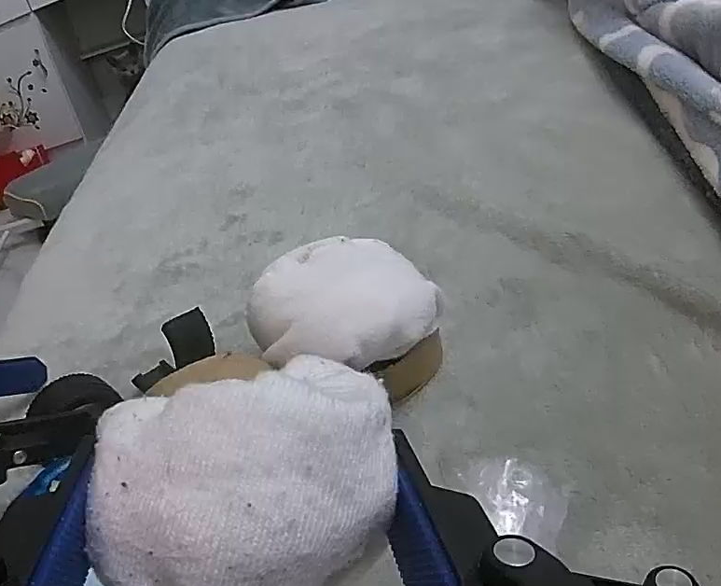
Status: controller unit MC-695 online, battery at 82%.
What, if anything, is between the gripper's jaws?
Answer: The gripper is holding a balled-up piece of white knitted fabric.
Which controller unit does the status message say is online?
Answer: MC-695
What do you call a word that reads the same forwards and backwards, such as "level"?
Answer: A word that reads the same in both directions is called a palindrome.
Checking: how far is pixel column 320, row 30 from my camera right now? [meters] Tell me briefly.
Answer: 0.700 meters or so.
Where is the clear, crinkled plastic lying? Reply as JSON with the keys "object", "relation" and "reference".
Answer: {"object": "clear crinkled plastic", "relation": "on", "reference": "soft grey-green cover"}
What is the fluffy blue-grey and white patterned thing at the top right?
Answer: A blanket
